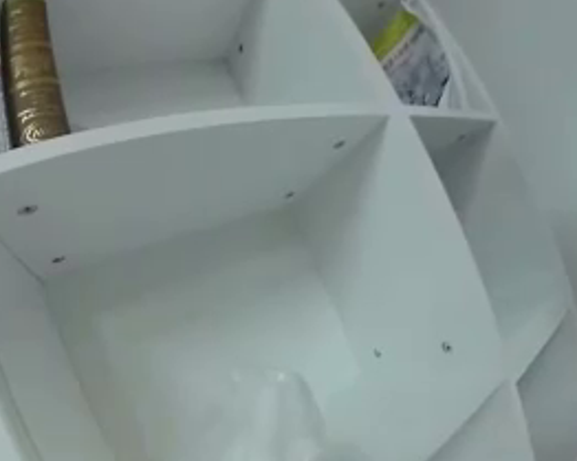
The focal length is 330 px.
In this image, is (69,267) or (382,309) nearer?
(69,267)

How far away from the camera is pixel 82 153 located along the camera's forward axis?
205 mm

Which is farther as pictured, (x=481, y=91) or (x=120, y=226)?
(x=481, y=91)

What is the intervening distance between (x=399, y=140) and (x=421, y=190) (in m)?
0.06

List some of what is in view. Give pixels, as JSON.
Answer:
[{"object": "pack", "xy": [282, 406]}]

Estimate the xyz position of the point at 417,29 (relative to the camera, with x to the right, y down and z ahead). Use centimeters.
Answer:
(22.6, -37.1, 56.4)

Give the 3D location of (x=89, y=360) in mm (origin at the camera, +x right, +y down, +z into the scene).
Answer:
(-244, 147, 345)

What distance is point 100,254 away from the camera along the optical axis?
37.4 centimetres

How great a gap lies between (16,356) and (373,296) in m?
0.41

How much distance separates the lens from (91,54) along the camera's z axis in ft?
1.48

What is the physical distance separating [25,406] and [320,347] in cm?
41.0

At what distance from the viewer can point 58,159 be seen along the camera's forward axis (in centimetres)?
19.6

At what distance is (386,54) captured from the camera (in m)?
0.64

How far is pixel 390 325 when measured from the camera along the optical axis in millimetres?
433

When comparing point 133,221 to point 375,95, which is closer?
point 133,221

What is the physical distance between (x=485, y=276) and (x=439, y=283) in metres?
0.29

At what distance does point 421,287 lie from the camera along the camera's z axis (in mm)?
382

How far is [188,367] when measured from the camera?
0.39m
